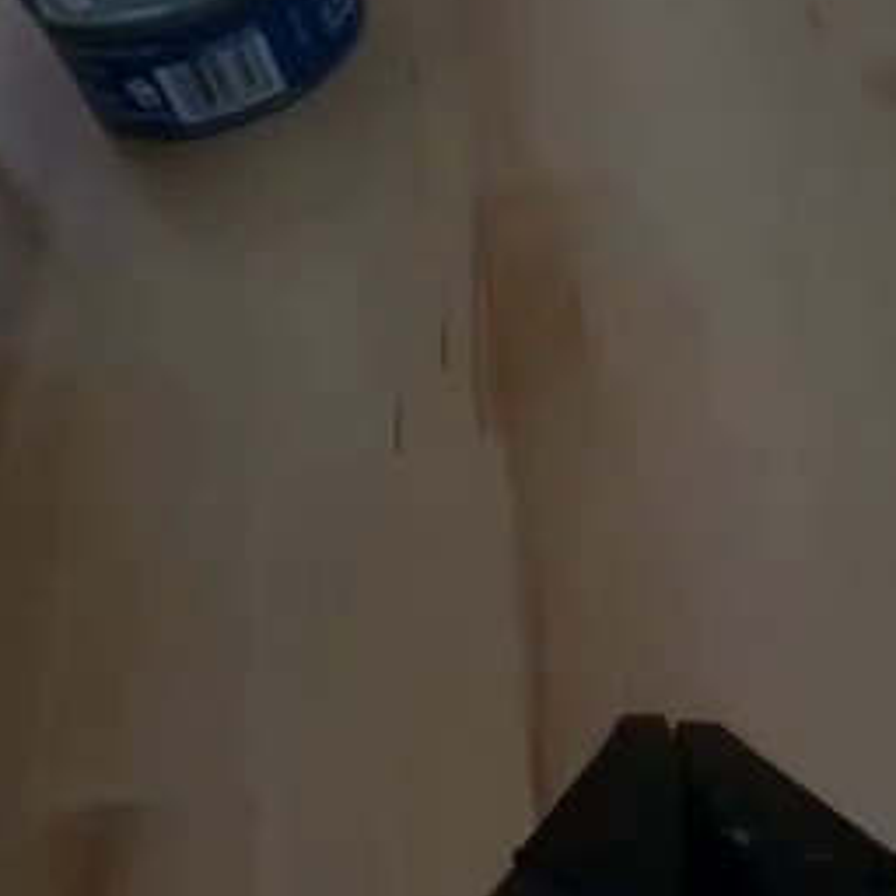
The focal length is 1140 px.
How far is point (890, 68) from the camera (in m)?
0.261
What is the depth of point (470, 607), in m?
0.203
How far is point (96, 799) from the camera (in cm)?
19.5
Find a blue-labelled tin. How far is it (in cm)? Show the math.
Pixel: (204, 29)
Edge pixels: (54, 42), (355, 42)
Size in pixels = 355 − 54 = 301 px
Real size ≈ 7.4 cm
Distance from the camera = focal length × real size ÷ size in pixels = 1140 × 7.4 ÷ 301 = 28.0 cm
